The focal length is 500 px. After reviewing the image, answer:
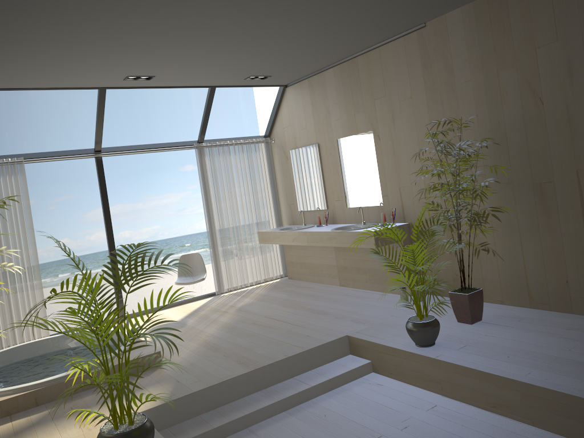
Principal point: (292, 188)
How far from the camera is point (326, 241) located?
5860 millimetres

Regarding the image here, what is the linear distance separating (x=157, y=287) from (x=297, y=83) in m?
11.6

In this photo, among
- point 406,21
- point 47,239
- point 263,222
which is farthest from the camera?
point 47,239

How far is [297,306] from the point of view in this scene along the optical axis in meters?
5.68

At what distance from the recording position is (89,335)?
8.35ft

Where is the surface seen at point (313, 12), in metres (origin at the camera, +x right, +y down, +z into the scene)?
(0.18, -1.46, 4.19)

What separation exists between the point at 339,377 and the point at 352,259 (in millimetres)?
2277

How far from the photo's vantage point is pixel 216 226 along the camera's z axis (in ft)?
22.8

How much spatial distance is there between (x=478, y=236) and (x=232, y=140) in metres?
3.80

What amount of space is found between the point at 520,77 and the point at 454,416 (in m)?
2.73

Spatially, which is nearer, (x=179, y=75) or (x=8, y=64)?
(x=8, y=64)

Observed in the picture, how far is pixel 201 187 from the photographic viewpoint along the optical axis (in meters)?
6.87

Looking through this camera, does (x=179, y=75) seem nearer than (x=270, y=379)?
No

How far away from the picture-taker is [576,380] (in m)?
2.95

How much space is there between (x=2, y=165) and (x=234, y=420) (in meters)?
3.96

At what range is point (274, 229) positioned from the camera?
7.12 metres

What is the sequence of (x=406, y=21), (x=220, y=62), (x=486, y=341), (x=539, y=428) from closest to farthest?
(x=539, y=428) < (x=486, y=341) < (x=406, y=21) < (x=220, y=62)

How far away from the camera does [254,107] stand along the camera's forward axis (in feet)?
57.9

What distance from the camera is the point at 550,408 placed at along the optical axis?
2911 mm

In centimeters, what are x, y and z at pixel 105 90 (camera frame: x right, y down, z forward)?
(-212, -112, 574)

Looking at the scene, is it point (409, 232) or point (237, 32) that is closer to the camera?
point (237, 32)

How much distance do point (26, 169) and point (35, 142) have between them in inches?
33.0

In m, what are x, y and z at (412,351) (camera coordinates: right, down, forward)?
(0.91, 1.22, 3.79)
